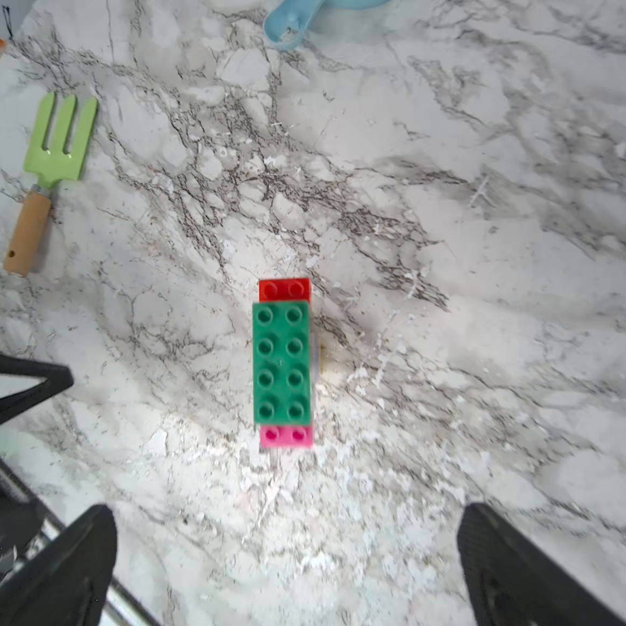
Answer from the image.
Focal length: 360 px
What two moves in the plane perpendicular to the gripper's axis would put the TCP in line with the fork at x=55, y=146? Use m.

You'd move 0.241 metres to the left and 0.071 metres up.

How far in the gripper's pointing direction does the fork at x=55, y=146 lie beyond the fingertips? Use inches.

Close to 14.2 inches.

